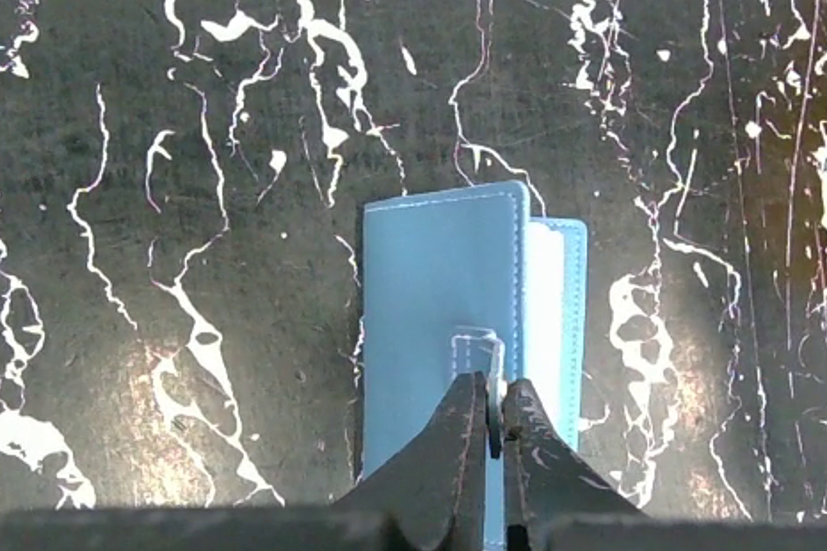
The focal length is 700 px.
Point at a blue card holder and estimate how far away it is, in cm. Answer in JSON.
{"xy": [473, 285], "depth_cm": 20.0}
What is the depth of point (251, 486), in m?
0.240
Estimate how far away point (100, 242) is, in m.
0.227
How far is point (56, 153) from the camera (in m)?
0.224
